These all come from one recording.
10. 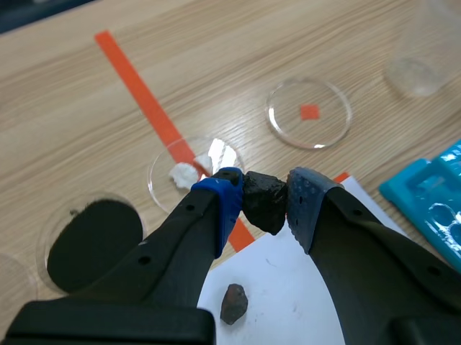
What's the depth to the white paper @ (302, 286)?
23.2cm
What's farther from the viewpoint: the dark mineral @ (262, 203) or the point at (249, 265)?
The point at (249, 265)
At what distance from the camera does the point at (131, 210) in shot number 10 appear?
25.2cm
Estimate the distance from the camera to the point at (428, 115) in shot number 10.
31.1cm
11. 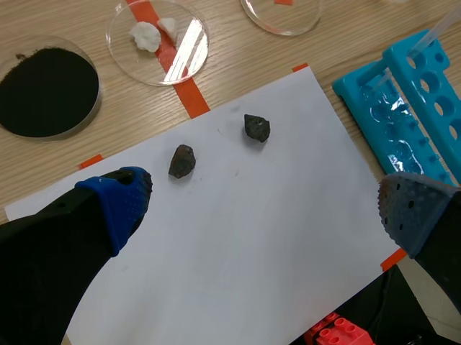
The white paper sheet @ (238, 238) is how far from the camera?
24.3cm
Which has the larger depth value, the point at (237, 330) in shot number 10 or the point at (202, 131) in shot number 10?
The point at (202, 131) in shot number 10
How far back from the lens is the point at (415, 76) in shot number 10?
30.5cm
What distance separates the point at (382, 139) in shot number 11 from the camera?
27.7cm
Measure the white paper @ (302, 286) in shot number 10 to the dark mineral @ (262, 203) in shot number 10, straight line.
12.2cm
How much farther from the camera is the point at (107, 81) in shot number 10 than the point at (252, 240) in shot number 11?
7.5cm
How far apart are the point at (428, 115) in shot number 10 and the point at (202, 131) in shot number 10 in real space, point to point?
25.0cm
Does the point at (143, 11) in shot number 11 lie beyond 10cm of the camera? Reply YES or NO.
YES
